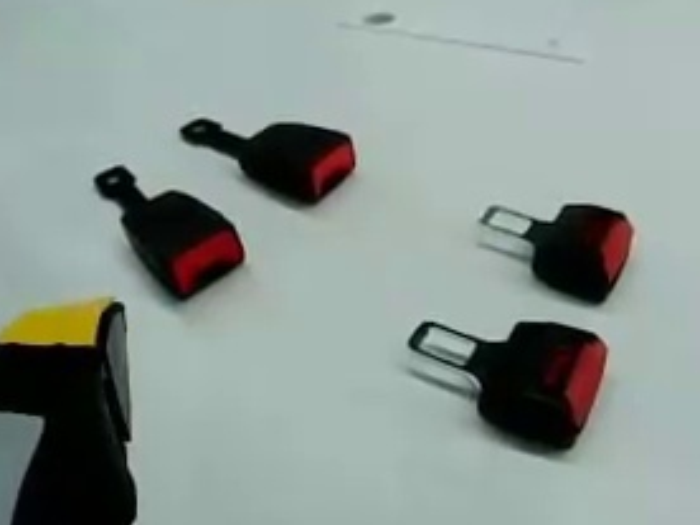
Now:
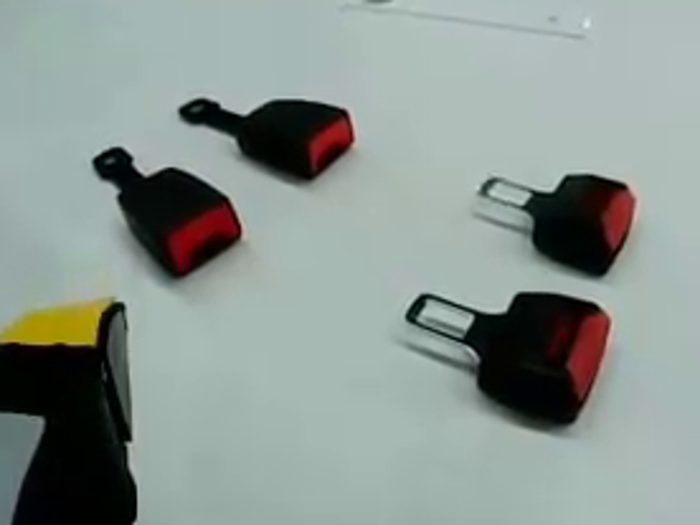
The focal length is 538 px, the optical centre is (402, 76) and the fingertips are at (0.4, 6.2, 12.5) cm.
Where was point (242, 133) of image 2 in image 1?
[244, 155]
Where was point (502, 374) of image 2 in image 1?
[502, 401]
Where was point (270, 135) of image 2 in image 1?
[273, 159]
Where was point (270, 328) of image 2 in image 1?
[273, 352]
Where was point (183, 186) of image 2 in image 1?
[187, 209]
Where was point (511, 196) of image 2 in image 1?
[511, 224]
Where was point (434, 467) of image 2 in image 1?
[435, 490]
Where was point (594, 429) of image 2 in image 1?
[591, 454]
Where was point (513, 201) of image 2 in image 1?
[514, 229]
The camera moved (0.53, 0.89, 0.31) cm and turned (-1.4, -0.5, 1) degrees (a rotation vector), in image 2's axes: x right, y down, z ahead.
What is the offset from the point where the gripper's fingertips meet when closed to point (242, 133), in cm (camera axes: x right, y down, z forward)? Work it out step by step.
Match in image 1: (244, 155)
Lens distortion: too large to triangulate
Depth ≈ 36.2 cm
Right of the camera ≈ -11.2 cm
Down from the camera ≈ 3.9 cm
From the fingertips = (right, down, depth) - fingertips = (-11.2, 3.9, 36.2) - (0.4, 6.2, 12.5) = (-11.6, -2.3, 23.7) cm
Would the fingertips close on that exact spot? no
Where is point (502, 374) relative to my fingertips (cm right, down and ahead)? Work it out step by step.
Match in image 1: (502, 401)
Lens distortion: too large to triangulate
Depth ≈ 18.9 cm
Right of the camera ≈ 4.0 cm
Down from the camera ≈ 11.9 cm
From the fingertips = (right, down, depth) - fingertips = (4.0, 11.9, 18.9) - (0.4, 6.2, 12.5) = (3.6, 5.7, 6.4) cm
Would the fingertips close on that exact spot? no
